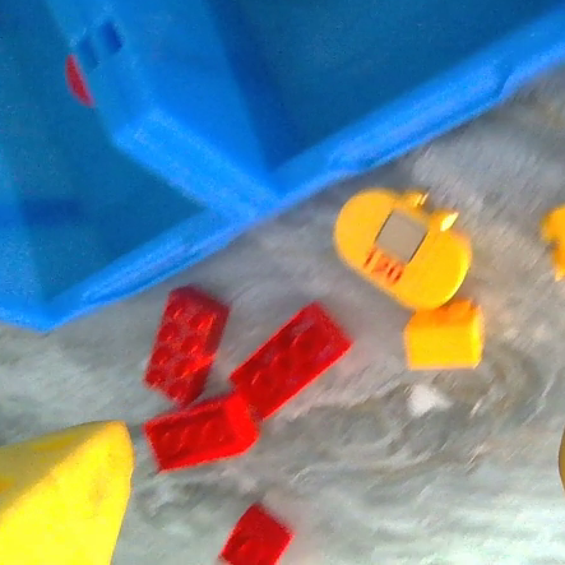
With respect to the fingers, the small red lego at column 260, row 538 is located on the left.
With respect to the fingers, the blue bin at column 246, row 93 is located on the left.
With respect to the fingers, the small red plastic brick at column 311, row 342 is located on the left.
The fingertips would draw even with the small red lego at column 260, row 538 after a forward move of 121 millimetres.
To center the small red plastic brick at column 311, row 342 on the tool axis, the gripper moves 16 millimetres left and 78 millimetres down.
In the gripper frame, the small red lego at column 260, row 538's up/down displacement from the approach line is 199 millimetres down.
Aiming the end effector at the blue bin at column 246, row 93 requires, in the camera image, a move up.
